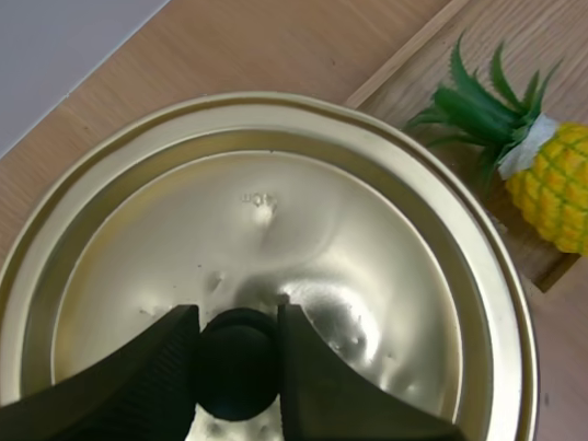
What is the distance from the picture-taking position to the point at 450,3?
255mm

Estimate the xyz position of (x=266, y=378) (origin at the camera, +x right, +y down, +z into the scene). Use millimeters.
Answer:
(-7, 41, 112)

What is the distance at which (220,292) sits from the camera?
0.480ft

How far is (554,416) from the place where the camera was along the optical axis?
240 mm

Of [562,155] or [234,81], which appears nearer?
[562,155]

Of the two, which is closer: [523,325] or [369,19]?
[523,325]

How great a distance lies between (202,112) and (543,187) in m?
0.164

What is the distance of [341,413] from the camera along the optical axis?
6.4 centimetres

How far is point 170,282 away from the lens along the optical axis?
5.79 inches

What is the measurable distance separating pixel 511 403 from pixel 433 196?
6.8 centimetres

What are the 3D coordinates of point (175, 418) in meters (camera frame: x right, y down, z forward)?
(-0.028, 0.047, 0.101)

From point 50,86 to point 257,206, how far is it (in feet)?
0.730

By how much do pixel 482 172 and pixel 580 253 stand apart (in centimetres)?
6.2

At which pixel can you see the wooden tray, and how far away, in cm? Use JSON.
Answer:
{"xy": [418, 45], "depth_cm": 25.2}

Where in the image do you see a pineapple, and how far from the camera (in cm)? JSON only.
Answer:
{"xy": [575, 187], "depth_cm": 19.7}

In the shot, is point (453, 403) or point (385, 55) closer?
point (453, 403)

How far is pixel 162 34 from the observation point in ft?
0.953

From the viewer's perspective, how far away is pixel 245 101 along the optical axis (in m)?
0.142

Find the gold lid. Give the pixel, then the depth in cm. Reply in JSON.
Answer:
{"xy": [354, 230], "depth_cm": 14.6}

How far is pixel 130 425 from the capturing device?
0.250ft
